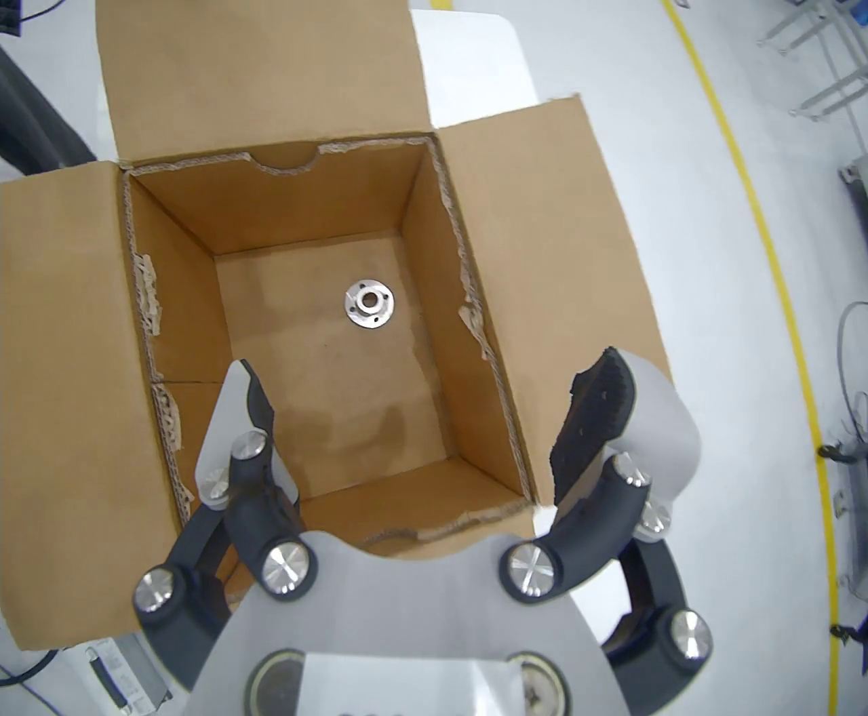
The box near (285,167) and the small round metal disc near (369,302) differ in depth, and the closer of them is the box.
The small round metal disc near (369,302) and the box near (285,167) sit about 16.1 cm from each other.
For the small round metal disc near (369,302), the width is 5.6 cm.
